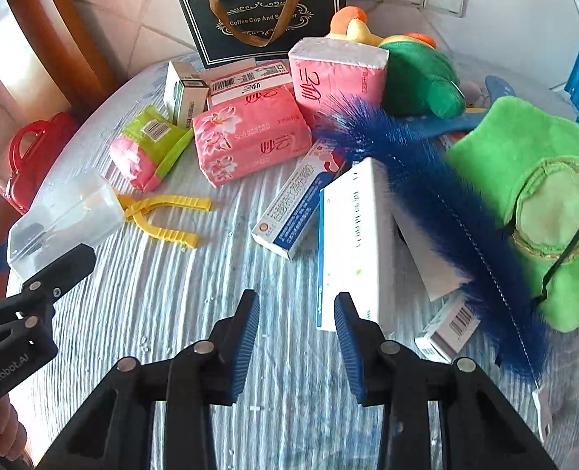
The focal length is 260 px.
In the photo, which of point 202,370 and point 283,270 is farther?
point 283,270

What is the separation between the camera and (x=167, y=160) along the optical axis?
28.6 cm

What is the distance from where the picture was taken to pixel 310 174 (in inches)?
9.79

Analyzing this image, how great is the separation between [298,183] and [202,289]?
136 mm

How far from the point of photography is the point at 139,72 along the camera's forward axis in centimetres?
55.5

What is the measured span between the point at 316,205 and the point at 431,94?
16.0cm

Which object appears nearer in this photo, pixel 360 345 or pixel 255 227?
pixel 360 345

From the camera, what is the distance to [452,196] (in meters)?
0.167

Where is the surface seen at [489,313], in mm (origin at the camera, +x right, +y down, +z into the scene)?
(163, 65, 160)

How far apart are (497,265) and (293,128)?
22.0 cm

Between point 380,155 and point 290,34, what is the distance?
32.6 cm

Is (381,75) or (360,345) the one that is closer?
(360,345)

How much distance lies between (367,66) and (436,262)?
170mm

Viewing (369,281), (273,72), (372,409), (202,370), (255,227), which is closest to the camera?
(202,370)

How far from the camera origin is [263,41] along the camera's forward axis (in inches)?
13.90

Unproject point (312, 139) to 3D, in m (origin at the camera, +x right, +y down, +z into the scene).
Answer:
(0.024, -0.103, 0.268)

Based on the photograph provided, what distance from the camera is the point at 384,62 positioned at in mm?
178

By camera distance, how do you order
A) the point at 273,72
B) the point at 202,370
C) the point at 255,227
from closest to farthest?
the point at 202,370 < the point at 255,227 < the point at 273,72

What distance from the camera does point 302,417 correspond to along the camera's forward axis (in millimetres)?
177

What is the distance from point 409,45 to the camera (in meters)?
0.185

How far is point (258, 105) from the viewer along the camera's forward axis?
25.1 cm

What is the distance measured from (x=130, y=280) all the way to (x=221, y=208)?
13.5 centimetres

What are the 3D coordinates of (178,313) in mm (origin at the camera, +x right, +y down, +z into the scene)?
(-108, 76, 230)
